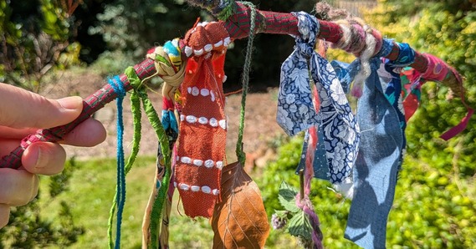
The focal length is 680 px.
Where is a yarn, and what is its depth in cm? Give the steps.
Pixel: (354, 41)
Endpoints: (327, 3), (370, 74)
Size in the image = √((370 - 327)² + (74 - 3)²) = 83 px
Actual size ≈ 6.0 cm
Depth = focal length · actual size / size in the image = 680 · 6.0 / 83 = 49.2 cm
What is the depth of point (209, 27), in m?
0.410
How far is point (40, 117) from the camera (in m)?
0.396
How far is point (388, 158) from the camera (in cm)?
50.7
